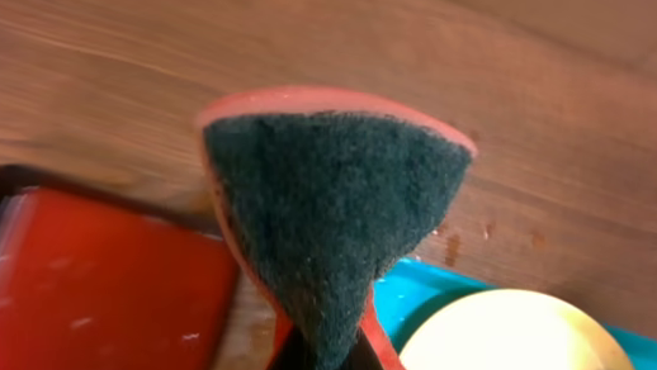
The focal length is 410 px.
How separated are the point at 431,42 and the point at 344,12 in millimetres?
86

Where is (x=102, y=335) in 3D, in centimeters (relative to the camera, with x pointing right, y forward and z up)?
(-16.4, 29.2, -10.9)

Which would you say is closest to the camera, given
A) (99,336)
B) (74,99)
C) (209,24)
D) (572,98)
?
(99,336)

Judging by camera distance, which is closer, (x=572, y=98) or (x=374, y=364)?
(x=374, y=364)

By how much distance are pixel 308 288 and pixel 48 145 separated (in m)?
0.325

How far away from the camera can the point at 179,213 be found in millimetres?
318

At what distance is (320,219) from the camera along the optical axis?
3.15 inches

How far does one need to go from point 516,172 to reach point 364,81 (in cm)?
16.0

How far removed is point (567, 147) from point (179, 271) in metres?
0.360

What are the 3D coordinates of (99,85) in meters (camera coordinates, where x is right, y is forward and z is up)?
(-0.185, 0.333, 0.081)

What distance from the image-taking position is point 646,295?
36.7 cm

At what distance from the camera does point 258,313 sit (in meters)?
0.314

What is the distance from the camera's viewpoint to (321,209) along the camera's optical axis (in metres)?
0.080

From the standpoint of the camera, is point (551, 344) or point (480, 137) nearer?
point (551, 344)

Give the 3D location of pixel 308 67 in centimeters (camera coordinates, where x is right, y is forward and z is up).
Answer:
(-1.7, 36.4, 10.2)

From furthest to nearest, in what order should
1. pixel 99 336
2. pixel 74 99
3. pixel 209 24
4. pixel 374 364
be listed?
pixel 209 24 > pixel 74 99 > pixel 99 336 > pixel 374 364

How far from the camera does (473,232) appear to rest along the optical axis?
35.5 cm

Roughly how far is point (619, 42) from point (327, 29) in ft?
0.900

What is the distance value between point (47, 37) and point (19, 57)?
0.088 ft

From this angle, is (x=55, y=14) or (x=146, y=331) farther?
(x=55, y=14)

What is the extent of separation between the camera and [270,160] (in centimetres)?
8.5

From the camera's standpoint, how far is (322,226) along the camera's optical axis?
3.14 inches

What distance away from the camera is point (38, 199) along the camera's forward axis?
0.300m
